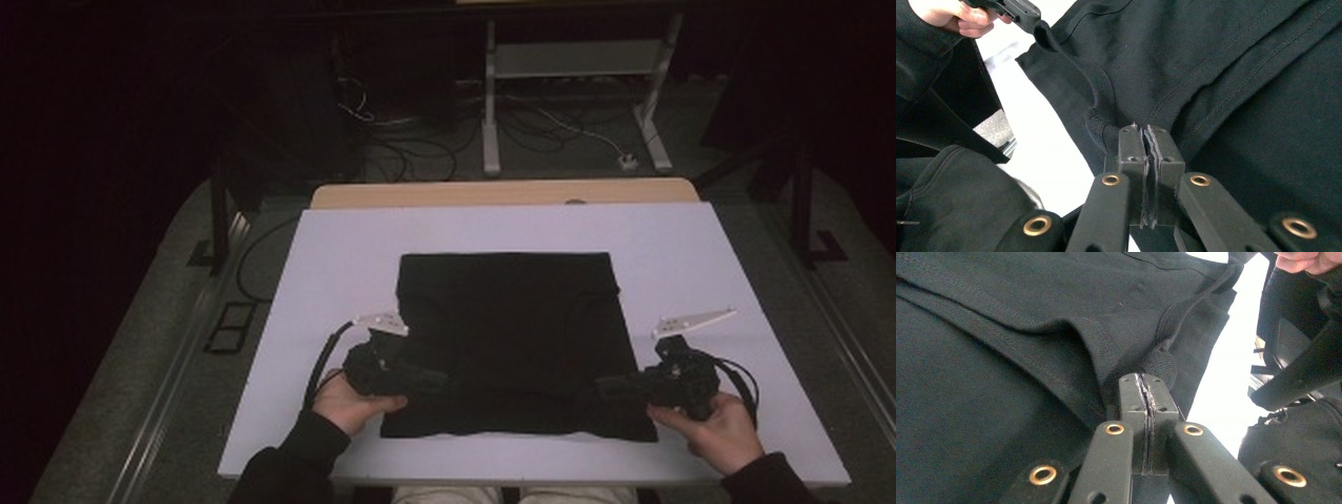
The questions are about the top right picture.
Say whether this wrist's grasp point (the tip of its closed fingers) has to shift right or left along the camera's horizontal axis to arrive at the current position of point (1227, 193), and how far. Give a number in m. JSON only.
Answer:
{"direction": "right", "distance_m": 0.022}

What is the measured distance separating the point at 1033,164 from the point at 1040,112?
6.1 centimetres

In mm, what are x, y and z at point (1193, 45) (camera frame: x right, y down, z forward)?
(62, -67, 189)

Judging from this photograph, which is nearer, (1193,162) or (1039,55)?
(1193,162)

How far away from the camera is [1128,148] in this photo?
8.7 cm

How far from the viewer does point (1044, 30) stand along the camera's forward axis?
0.24m

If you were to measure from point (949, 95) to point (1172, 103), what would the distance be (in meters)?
1.23

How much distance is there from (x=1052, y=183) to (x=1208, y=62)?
162mm

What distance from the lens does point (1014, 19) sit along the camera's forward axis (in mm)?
245

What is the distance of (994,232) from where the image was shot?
23.2 cm

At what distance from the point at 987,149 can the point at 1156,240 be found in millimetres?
472

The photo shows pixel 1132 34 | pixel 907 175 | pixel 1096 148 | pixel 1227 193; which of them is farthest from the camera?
pixel 907 175

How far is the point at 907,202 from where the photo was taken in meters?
0.28

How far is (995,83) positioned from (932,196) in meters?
0.17

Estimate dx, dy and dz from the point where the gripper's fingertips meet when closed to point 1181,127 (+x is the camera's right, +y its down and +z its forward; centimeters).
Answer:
(3.4, -0.5, 4.6)

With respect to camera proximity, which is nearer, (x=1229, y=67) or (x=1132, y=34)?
(x=1229, y=67)

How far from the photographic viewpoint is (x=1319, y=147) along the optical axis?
0.315ft

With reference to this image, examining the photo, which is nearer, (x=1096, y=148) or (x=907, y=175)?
(x=1096, y=148)

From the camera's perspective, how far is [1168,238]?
0.12 meters

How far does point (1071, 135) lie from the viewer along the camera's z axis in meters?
0.21

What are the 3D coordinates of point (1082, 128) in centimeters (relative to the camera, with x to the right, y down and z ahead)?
(-3.3, 0.2, 20.7)

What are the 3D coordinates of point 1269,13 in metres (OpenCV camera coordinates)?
(0.110, -0.082, 0.164)

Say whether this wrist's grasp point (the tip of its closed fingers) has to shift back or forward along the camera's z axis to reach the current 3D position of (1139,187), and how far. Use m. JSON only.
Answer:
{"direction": "back", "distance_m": 0.033}

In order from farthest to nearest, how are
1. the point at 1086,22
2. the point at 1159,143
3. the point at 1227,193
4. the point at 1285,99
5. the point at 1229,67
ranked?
1. the point at 1086,22
2. the point at 1229,67
3. the point at 1285,99
4. the point at 1159,143
5. the point at 1227,193

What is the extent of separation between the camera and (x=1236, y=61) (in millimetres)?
164

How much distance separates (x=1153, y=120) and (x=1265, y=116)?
0.231ft

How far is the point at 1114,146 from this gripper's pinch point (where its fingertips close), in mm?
56
